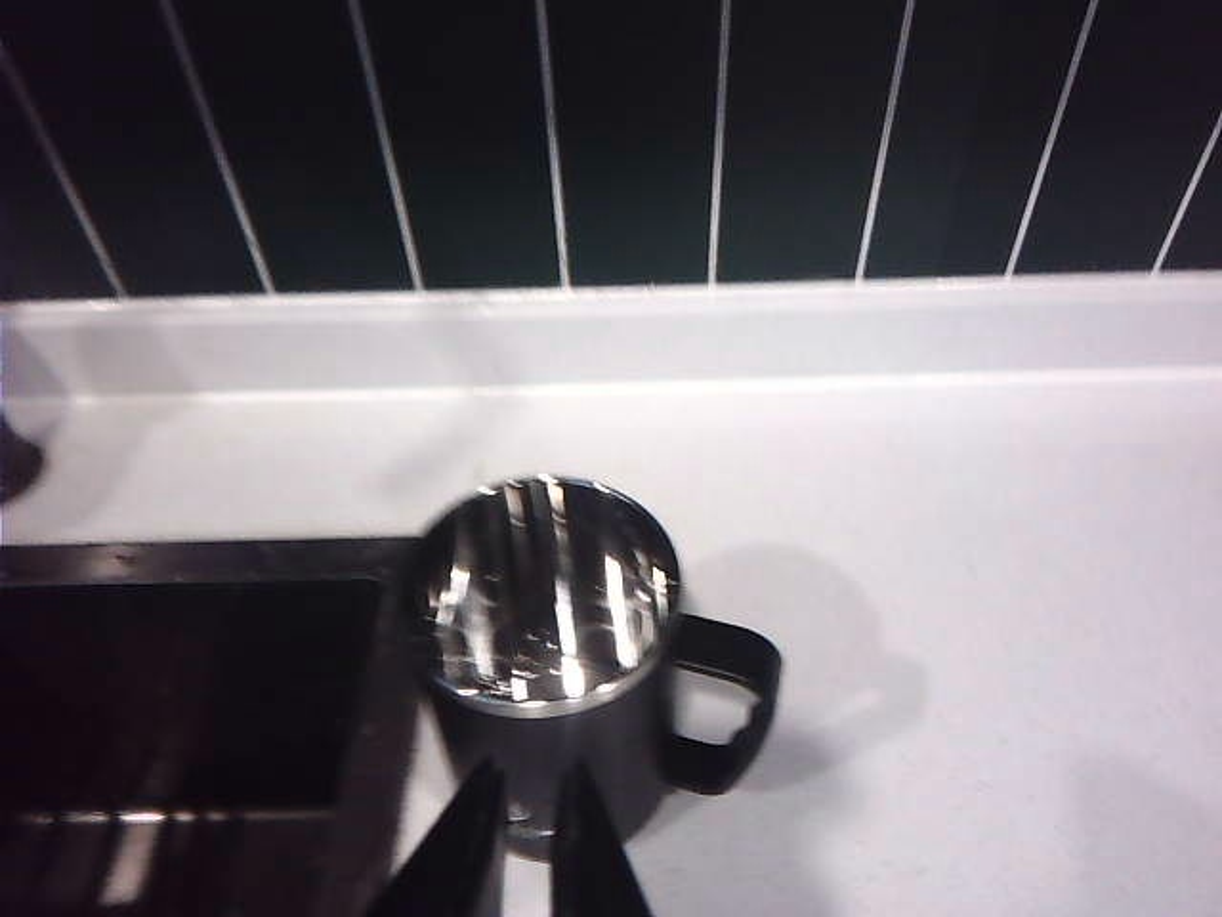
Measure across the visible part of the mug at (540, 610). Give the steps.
Actual size ≈ 12.4 cm
Opposite edges: (460, 504), (673, 786)
Size in the image = √((673 − 460)² + (786 − 504)²) = 353 px
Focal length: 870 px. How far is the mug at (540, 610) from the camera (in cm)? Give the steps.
Depth = focal length × actual size / size in the image = 870 × 12.4 / 353 = 30.6 cm
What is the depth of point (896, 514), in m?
0.418
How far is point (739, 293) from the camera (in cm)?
45.7
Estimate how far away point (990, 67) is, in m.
0.381
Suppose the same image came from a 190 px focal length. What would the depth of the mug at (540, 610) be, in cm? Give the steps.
Depth = focal length × actual size / size in the image = 190 × 12.4 / 353 = 6.7 cm
